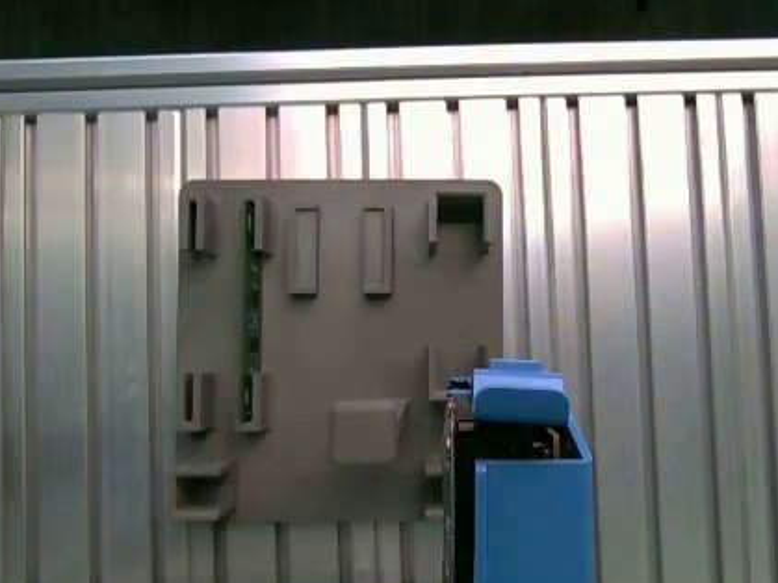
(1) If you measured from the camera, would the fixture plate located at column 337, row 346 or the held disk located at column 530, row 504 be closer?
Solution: The held disk.
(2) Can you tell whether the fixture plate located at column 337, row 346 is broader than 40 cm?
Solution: No.
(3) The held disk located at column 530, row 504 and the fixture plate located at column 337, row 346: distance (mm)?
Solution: 356 mm.
